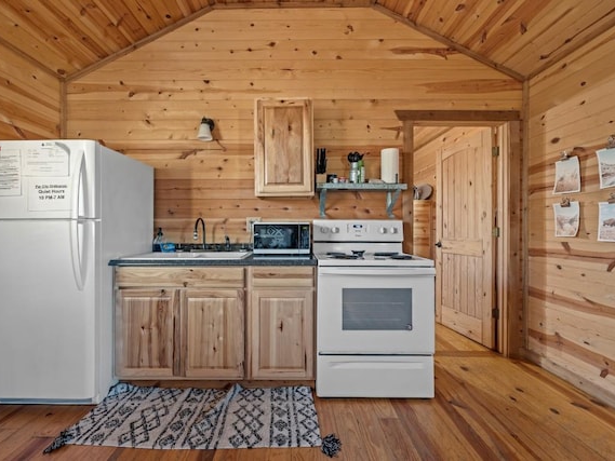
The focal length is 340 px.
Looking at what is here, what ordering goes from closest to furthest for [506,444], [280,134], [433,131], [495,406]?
[506,444] < [495,406] < [280,134] < [433,131]

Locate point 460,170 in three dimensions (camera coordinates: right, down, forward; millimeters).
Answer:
(1597, -631, 3557)

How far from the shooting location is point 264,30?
295 centimetres

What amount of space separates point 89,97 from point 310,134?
2020mm

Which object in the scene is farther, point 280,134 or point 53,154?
point 280,134

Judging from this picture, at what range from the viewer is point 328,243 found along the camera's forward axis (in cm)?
286

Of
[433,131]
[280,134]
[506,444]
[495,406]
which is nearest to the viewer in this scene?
[506,444]

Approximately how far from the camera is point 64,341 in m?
2.04

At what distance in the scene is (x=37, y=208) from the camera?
6.62 ft

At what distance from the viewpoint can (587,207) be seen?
2.39 meters

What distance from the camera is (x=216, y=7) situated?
9.62 ft

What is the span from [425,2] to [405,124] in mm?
934

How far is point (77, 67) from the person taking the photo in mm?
2844

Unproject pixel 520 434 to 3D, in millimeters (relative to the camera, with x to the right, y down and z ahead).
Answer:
(1156, 1113, 1865)

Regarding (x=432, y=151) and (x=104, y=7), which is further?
(x=432, y=151)

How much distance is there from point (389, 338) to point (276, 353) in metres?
0.77

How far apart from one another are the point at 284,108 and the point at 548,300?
8.51 feet

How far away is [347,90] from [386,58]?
1.45 ft

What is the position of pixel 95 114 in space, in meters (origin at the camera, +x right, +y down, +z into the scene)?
(-1.88, -1.02, 2.92)

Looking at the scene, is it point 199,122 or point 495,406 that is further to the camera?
point 199,122

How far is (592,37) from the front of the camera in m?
2.34

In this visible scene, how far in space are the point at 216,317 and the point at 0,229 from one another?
4.72ft

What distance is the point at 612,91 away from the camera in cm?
221
